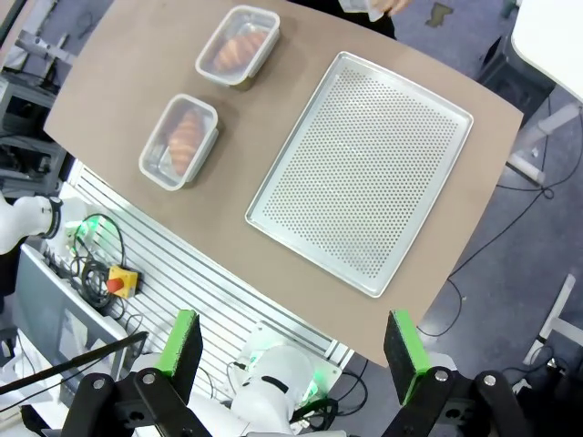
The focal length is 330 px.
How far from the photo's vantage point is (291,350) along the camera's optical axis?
74.6 cm

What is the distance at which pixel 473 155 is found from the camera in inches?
22.39

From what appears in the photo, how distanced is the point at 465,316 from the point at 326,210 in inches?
46.36

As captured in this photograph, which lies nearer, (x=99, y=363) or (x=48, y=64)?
(x=99, y=363)

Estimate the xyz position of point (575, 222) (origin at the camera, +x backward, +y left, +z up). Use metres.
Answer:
(-1.254, -1.460, 0.013)

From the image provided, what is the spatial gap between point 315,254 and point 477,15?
1768 mm

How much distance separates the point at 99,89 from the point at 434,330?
1653 millimetres

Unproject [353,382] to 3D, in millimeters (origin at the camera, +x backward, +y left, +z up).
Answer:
(-1484, -304, -777)

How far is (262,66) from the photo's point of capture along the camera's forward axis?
663 millimetres

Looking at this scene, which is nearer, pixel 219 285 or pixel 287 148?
pixel 287 148

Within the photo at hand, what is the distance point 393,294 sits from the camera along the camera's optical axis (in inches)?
23.56

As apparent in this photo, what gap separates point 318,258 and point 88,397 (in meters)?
0.556

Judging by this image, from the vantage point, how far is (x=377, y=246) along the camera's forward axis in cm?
60.6

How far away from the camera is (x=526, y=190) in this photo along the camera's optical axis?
1.329 m

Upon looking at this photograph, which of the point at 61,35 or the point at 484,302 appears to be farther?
the point at 61,35

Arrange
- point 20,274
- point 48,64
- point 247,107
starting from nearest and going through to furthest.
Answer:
point 247,107, point 20,274, point 48,64

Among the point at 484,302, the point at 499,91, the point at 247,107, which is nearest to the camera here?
the point at 247,107

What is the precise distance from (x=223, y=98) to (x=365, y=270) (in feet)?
1.548

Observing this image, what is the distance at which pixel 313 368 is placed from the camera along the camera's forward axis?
0.750 meters

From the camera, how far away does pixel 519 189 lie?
1.339 m

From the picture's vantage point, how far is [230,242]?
2.203 feet

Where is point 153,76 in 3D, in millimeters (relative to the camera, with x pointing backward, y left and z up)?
(-726, 351, 377)

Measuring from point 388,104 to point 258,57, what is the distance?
279mm
